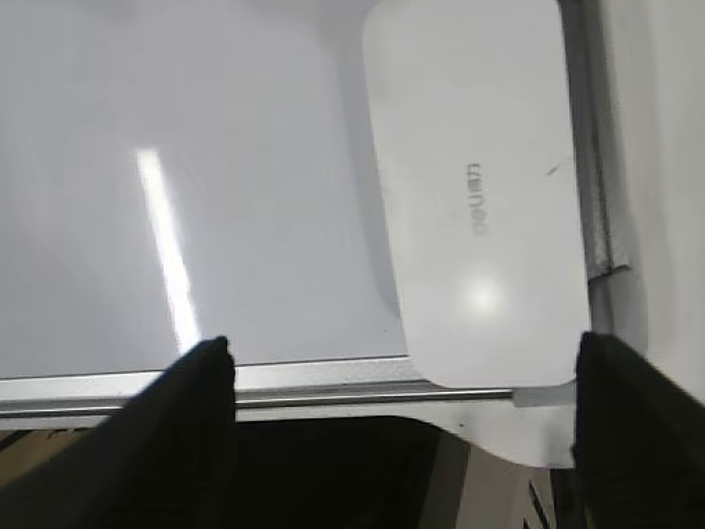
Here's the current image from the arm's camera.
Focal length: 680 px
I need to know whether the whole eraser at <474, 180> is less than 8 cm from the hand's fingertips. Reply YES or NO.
NO

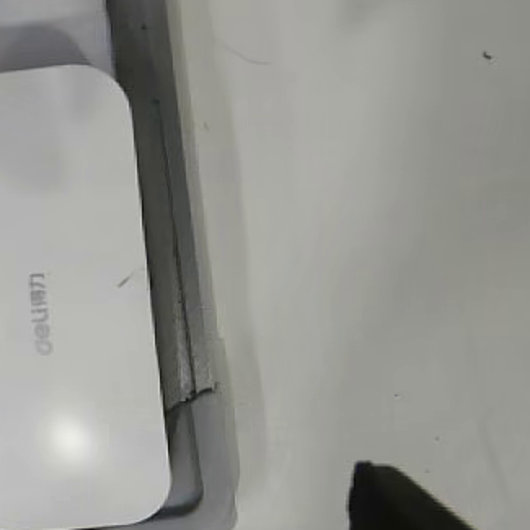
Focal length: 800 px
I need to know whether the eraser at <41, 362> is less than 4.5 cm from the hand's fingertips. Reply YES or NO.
NO

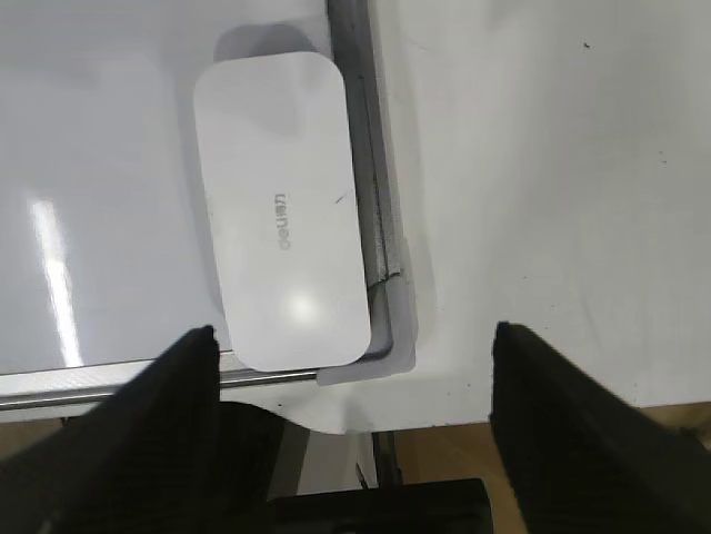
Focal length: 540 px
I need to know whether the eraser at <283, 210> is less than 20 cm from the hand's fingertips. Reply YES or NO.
YES

